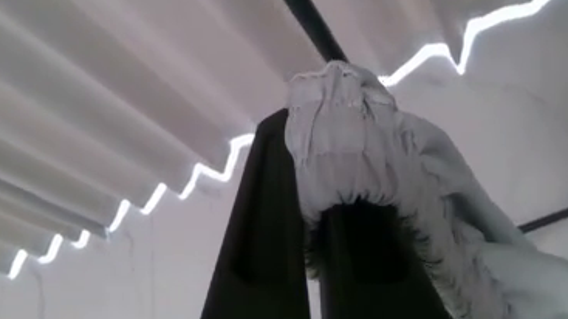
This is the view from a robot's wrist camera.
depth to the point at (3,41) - 1.14m
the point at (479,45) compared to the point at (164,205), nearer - The point at (479,45)
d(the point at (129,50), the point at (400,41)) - 0.76m
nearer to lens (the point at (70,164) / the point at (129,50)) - The point at (129,50)
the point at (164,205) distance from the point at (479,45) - 1.13m
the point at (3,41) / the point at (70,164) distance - 0.48m
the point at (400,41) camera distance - 1.44m
